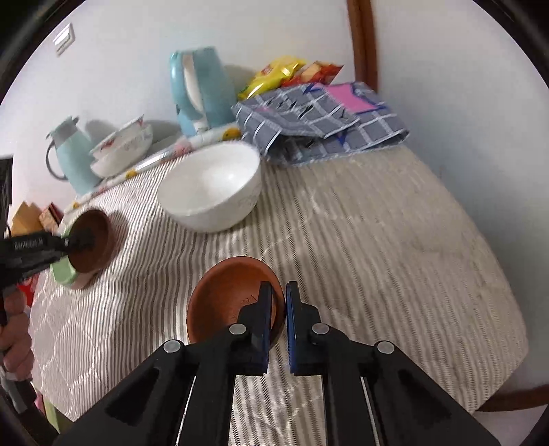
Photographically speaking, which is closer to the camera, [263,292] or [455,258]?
[263,292]

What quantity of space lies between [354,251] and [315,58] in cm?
54.6

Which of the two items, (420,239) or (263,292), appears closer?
(263,292)

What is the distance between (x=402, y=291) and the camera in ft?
0.524

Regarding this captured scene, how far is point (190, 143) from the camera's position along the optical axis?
1.200ft

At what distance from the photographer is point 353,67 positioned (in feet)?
1.459

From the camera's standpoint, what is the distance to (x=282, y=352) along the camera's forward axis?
14.9 centimetres

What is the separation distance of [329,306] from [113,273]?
0.284 metres

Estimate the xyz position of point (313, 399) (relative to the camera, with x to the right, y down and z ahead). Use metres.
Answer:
(0.027, 0.125, 0.123)

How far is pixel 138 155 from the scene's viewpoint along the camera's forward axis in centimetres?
39.0

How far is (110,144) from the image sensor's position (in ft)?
1.081

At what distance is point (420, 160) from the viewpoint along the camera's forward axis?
26.8 cm

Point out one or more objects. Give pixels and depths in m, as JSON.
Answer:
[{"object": "orange-brown bowl", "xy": [228, 298], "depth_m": 0.138}]

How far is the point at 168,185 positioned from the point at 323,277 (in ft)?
0.661

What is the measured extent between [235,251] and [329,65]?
43.2cm

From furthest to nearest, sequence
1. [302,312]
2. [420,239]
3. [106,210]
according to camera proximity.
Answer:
[106,210] → [420,239] → [302,312]

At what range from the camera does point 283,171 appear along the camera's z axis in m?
0.287

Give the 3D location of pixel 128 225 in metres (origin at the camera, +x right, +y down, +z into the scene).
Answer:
(-0.244, -0.014, 0.282)
